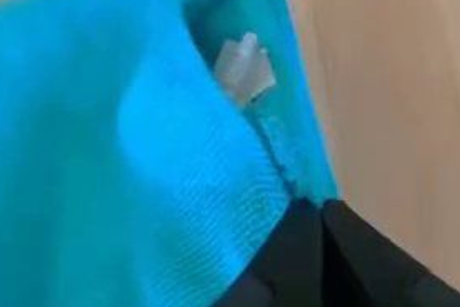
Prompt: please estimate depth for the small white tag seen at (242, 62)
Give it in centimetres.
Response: Close to 14.8 cm.

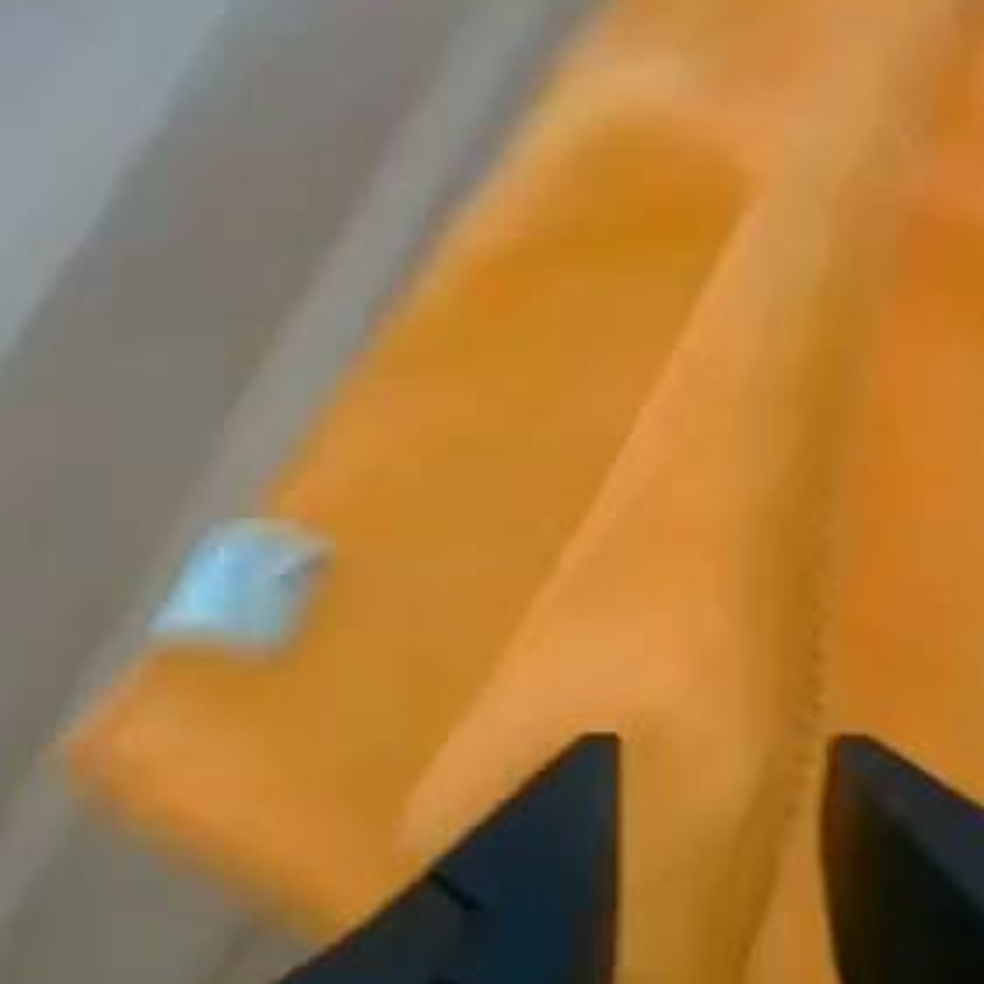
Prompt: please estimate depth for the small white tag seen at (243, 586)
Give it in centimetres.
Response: Close to 18.9 cm.

